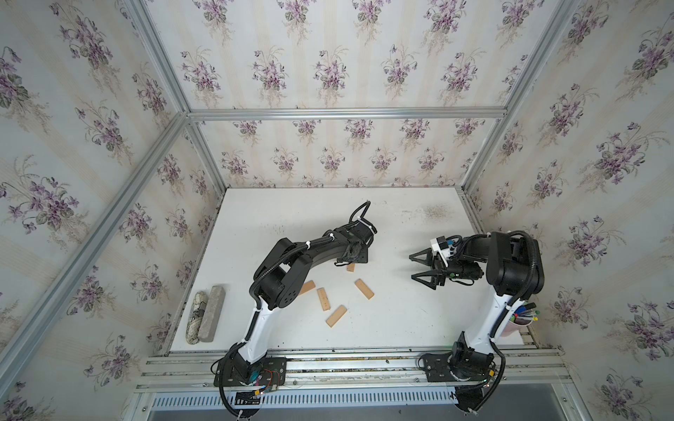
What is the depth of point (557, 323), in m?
0.791
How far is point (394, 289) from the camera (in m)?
0.912
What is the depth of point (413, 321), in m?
0.851
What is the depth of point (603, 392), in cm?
65.7
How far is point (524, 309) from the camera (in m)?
0.756
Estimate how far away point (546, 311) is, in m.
0.829
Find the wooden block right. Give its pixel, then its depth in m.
(363, 287), 0.913 m
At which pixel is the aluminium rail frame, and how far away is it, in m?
(524, 370), 0.754 m
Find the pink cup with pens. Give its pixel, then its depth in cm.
(523, 315), 76.8 cm
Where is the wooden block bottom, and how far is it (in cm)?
(332, 320), 83.7 cm
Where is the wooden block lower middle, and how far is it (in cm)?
(324, 302), 87.3 cm
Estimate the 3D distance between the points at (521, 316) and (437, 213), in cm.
49.6
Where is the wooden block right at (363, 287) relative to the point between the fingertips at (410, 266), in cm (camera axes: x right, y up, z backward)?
-14.8, -8.8, -6.8
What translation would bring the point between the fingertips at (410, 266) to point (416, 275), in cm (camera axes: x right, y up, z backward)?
0.3, -1.5, 5.2
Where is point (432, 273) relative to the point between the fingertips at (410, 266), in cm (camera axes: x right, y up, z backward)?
4.5, -0.5, 7.5
